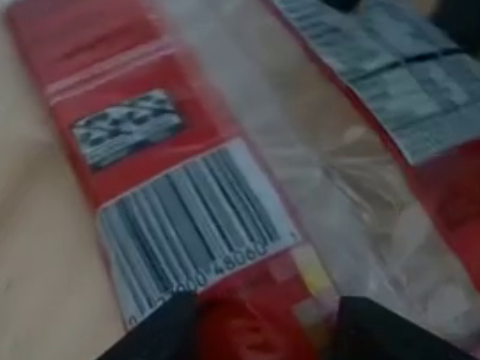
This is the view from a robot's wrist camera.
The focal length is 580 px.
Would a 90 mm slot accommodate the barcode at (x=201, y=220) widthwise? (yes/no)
Yes.
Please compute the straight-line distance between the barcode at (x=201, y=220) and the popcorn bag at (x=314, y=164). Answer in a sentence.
They're about 26 mm apart.
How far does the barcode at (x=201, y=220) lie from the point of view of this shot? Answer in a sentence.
I'd estimate 112 mm.
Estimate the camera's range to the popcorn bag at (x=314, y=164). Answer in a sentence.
I'd estimate 116 mm.
